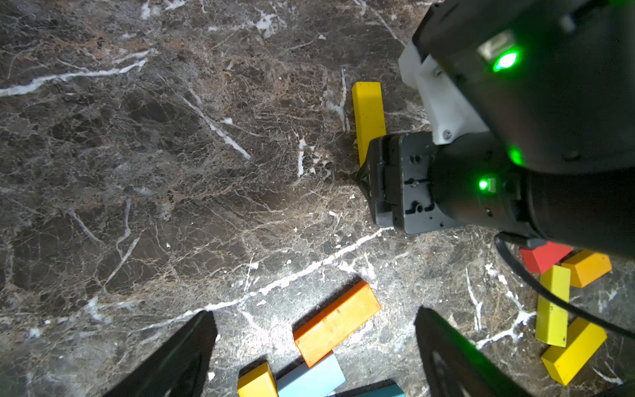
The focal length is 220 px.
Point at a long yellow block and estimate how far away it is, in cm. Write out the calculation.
Location: (256, 383)
Opposite edges: (238, 379), (274, 379)
Apparent size = 274 − 238 = 36 px
Physical size ≈ 3.3 cm
Depth = focal length × physical size / apparent size = 220 × 3.3 / 36 = 20.2 cm
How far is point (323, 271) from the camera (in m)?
0.235
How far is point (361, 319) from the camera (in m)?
0.224
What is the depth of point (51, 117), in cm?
19.8
